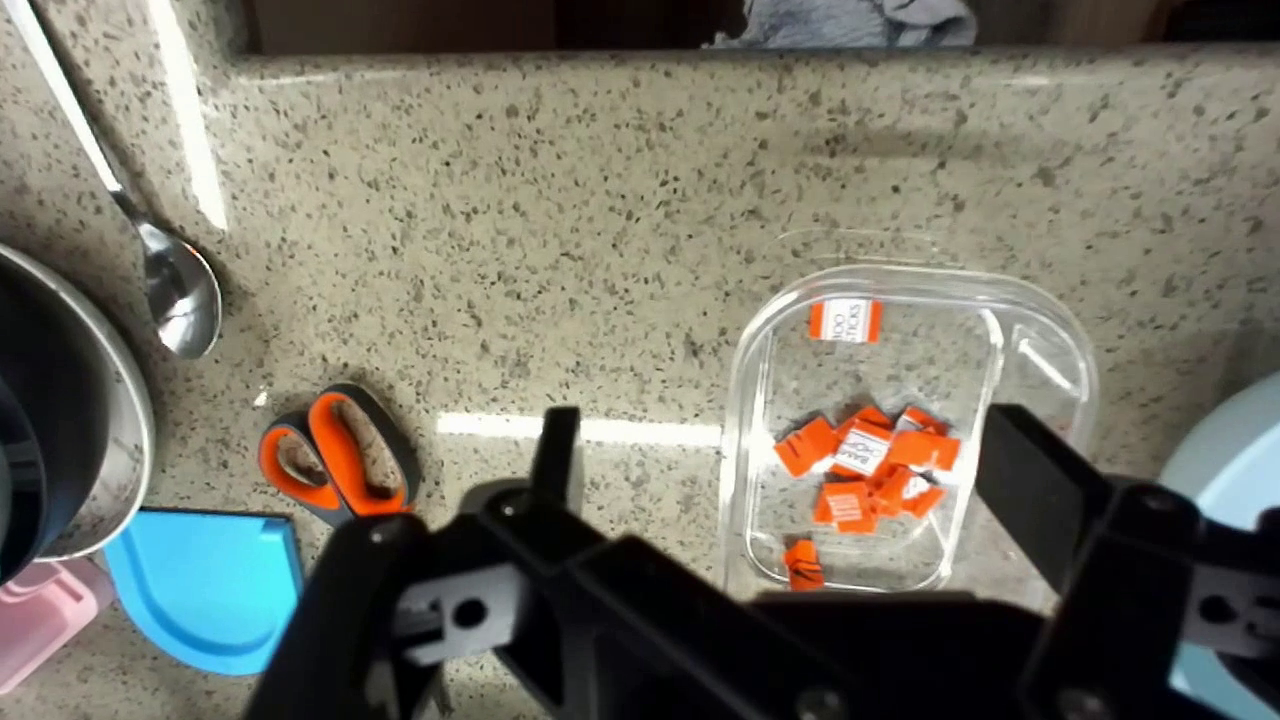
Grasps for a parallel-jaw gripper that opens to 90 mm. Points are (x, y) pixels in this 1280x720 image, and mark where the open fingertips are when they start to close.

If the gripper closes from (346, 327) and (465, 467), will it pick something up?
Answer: No

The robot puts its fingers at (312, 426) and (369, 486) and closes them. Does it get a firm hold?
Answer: No

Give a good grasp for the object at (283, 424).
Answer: [[272, 393], [406, 517]]

